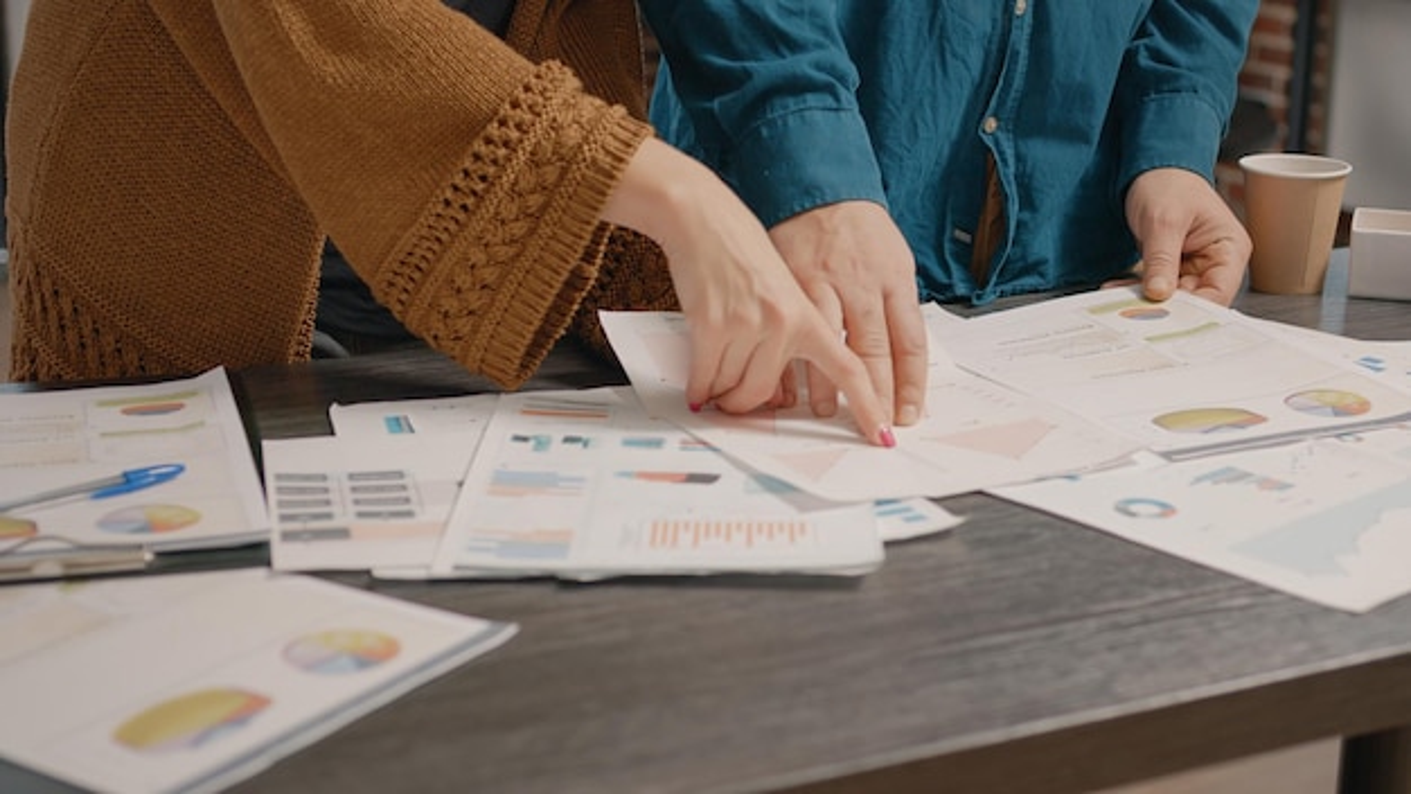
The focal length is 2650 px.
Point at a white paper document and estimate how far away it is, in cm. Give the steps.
Position in the image: (841, 459)
Endpoints: (634, 386), (1125, 454)
Size in the image = sqrt((1125 - 634)^2 + (454 - 386)^2) = 496 px
Actual size: about 27.0 cm
Depth = focal length * actual size / size in the image = 2650 * 27.0 / 496 = 144.3 cm
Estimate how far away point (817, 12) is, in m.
1.674
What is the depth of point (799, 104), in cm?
164.1
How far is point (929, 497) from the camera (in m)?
1.367
